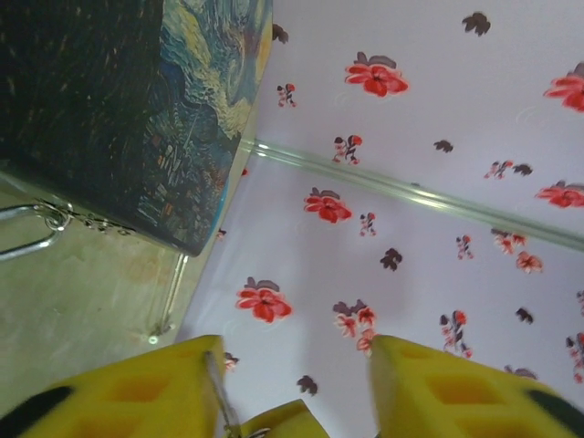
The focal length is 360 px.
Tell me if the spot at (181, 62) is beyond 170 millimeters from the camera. no
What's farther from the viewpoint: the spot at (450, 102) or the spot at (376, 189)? the spot at (376, 189)
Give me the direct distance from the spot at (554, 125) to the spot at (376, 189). 382 millimeters
